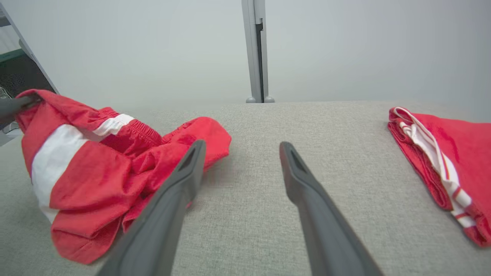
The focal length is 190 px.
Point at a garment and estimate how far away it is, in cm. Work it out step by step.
Location: (115, 164)
Edge pixels: (100, 257), (124, 114)
Span in the image = sqrt((124 - 100)**2 + (257 - 114)**2) = 145 px
Real span ~ 15.4 cm
Distance from the camera = focal length * real span / span in the image = 190 * 15.4 / 145 = 20.2 cm
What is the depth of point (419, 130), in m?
0.233
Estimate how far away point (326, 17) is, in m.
0.517
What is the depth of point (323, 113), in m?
0.350
